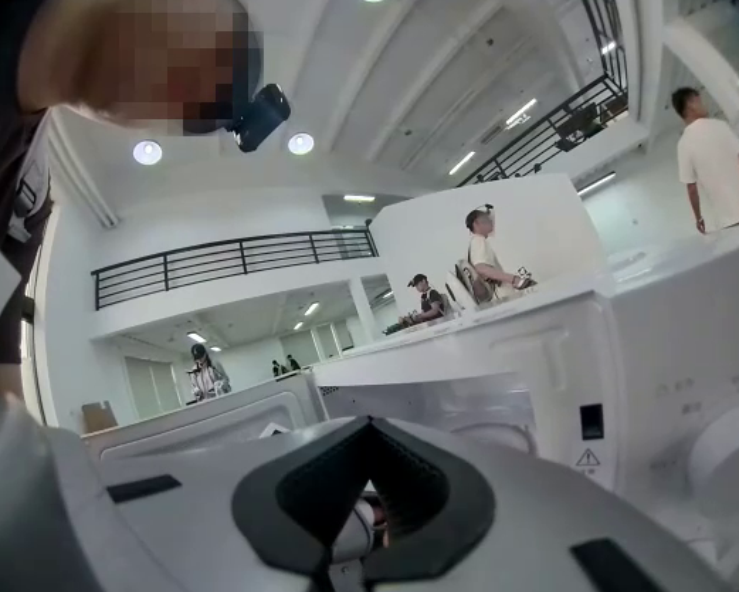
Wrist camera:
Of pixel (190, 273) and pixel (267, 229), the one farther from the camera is pixel (267, 229).
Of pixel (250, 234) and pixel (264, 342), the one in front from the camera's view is pixel (250, 234).
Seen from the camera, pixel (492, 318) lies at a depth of 0.11 m.
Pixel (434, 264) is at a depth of 3.66 m.
